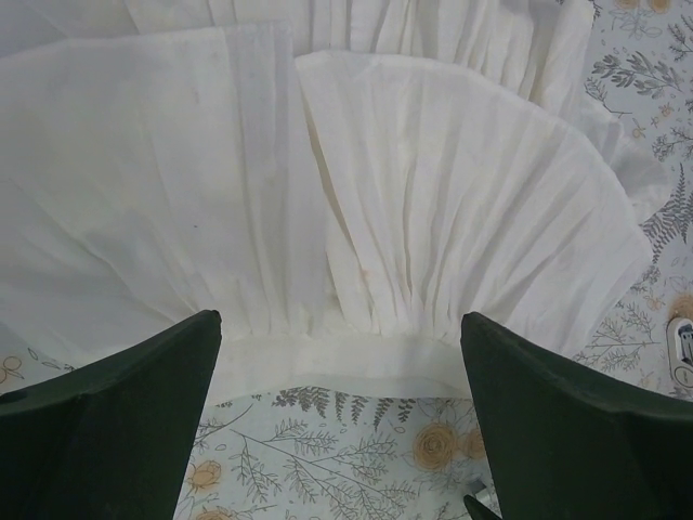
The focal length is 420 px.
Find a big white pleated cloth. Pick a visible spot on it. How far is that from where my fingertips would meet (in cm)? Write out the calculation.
Where the fingertips would meet: pixel (338, 318), depth ≈ 14.9 cm
Big white pleated cloth: pixel (350, 203), depth ≈ 25.3 cm
Forward = object depth − fingertip depth = 25.3 − 14.9 = 10.4 cm
Right of the fingertips ≈ 0.5 cm
Down from the fingertips ≈ -5.6 cm
Distance = √(forward² + right² + down²) = √(10.4² + 0.5² + (-5.6)²) = 11.8 cm
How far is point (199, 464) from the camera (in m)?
0.280
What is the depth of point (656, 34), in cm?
37.7
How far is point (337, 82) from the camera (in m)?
0.247
